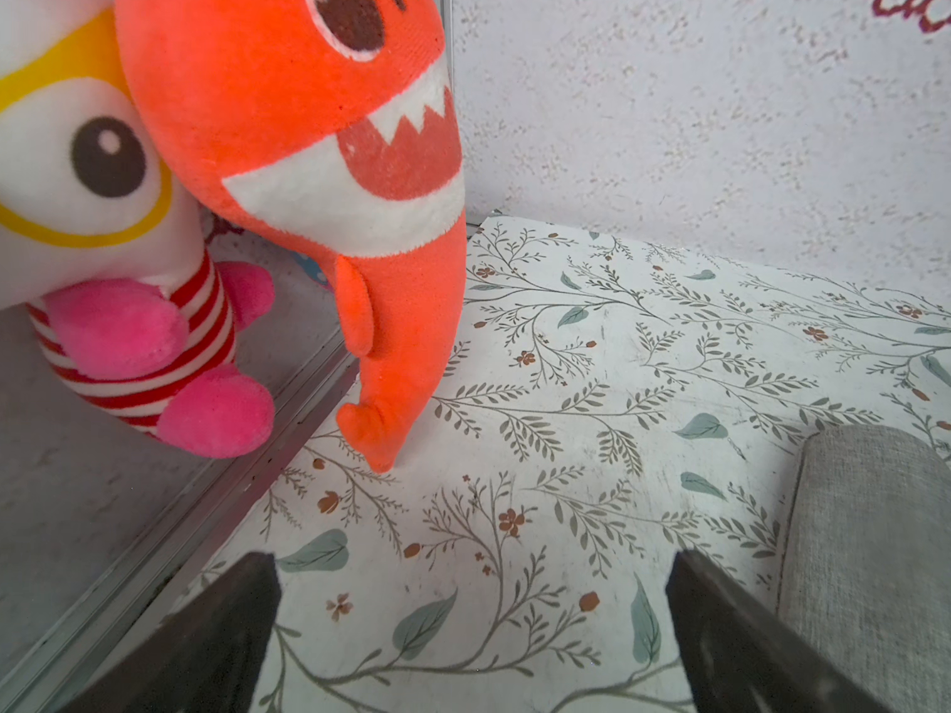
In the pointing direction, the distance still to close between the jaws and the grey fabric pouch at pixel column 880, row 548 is 51 mm.
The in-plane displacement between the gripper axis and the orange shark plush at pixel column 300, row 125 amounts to 51 mm left and 83 mm up.
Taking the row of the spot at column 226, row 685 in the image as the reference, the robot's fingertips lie above it.
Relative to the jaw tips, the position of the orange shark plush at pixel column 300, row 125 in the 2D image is higher.
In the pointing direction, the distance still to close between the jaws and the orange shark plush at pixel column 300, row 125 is 67 mm.
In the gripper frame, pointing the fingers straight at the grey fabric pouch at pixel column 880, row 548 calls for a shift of 160 mm right and 60 mm down.
